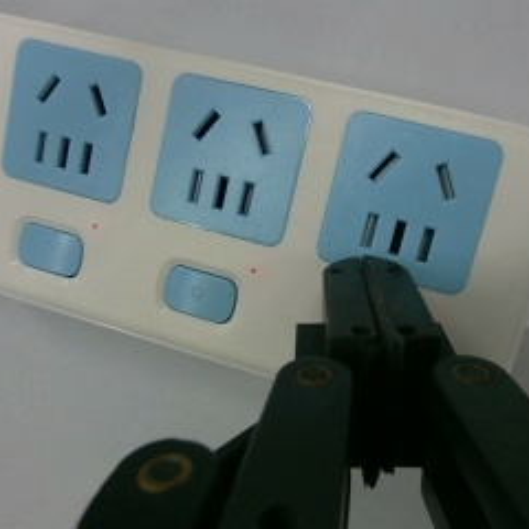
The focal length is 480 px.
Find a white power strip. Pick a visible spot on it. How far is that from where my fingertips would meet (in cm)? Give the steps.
Where the fingertips would meet: at (365, 296), depth ~ 11.4 cm
White power strip: at (139, 184), depth ~ 11.6 cm
Ahead = object depth - fingertip depth = 11.6 - 11.4 = 0.2 cm
Right of the fingertips ~ -5.4 cm
Down from the fingertips ~ -2.7 cm
Total distance = sqrt(ahead**2 + right**2 + down**2) = sqrt(0.2**2 + (-5.4)**2 + (-2.7)**2) = 6.0 cm
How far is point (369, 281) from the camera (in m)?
0.091
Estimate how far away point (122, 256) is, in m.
0.119
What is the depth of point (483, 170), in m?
0.103
